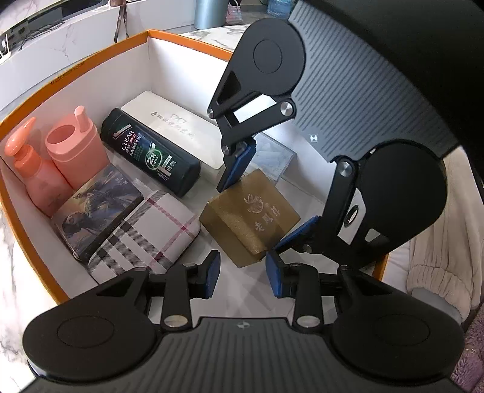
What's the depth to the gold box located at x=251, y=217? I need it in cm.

Roughly 18.2 centimeters.

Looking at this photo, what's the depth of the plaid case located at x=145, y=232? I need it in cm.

Roughly 18.0 centimeters.

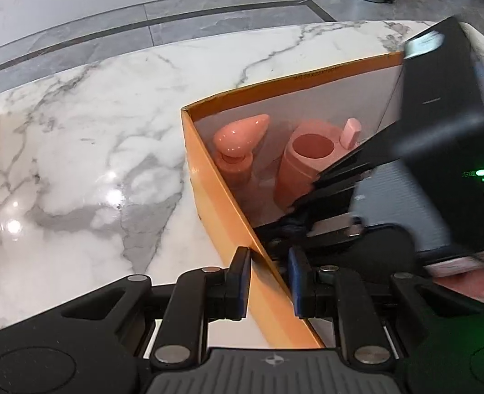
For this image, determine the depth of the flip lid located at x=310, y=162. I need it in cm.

Roughly 20.8 centimeters.

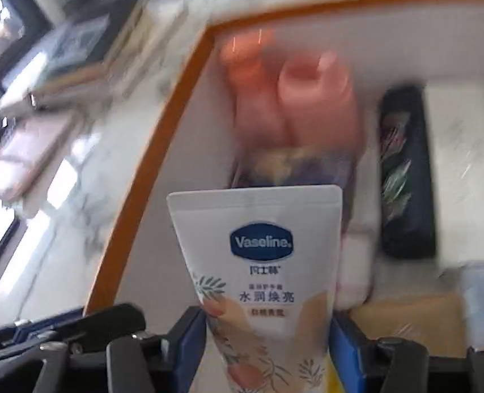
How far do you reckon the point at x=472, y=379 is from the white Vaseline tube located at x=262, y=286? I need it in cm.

Roughly 6.1 centimeters.

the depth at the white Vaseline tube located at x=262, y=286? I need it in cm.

Roughly 11.4 centimeters.

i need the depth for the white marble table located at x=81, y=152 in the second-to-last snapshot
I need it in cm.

Roughly 32.5 centimeters.

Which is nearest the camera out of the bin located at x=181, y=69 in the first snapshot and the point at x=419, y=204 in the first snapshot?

The point at x=419, y=204 in the first snapshot.

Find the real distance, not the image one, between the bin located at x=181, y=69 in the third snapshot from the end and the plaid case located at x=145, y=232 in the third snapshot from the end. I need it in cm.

Roughly 17.4 centimeters.

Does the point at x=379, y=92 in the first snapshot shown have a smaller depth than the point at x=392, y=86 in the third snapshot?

Yes.

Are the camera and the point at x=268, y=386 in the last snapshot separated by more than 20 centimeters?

No.

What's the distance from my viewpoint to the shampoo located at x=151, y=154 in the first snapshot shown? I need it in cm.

Roughly 20.6 centimeters.

